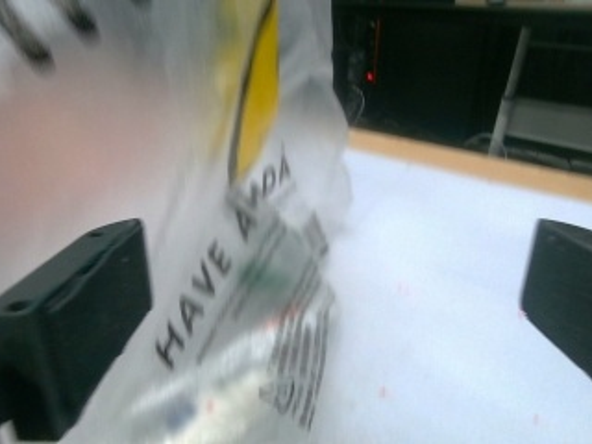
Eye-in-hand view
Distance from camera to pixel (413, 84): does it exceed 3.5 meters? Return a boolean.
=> false
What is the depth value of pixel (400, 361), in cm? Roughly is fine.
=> 22 centimeters
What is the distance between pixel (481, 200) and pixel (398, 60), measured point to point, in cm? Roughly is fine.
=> 167 centimeters
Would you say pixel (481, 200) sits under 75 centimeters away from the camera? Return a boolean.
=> true
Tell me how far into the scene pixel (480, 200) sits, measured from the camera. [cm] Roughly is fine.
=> 31 centimeters
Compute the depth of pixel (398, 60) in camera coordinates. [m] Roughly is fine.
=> 1.79 meters
